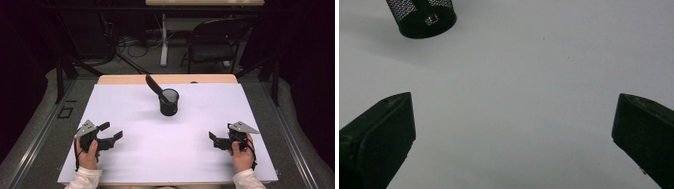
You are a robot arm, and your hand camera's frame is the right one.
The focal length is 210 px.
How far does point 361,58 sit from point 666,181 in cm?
29.8

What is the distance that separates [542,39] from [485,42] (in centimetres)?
6.9

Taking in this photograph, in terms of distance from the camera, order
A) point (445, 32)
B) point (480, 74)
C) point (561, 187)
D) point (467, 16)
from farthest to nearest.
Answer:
point (467, 16) > point (445, 32) > point (480, 74) > point (561, 187)

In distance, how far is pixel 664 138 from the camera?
0.222 ft

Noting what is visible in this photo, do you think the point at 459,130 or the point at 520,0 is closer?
the point at 459,130

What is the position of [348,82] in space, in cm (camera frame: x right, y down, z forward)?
(-17.4, -1.4, 21.7)

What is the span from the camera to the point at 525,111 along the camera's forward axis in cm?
18.2

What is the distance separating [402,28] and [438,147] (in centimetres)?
18.4

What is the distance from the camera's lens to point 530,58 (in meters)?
0.230

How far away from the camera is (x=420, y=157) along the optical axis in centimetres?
15.7

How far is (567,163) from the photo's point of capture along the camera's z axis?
0.151m

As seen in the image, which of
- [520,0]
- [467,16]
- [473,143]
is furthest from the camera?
[520,0]

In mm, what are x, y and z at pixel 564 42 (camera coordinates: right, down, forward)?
(67, -61, 245)

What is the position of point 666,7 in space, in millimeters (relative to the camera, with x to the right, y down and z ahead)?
(213, -115, 285)

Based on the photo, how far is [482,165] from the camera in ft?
0.499

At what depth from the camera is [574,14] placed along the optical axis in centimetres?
28.7

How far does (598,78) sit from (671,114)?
0.143 metres

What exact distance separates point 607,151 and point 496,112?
0.089 m

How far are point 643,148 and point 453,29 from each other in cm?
26.0

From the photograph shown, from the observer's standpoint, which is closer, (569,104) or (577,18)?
(569,104)

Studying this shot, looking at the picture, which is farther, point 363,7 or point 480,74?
point 363,7

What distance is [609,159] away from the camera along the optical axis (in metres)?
0.152

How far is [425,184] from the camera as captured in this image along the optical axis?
144mm
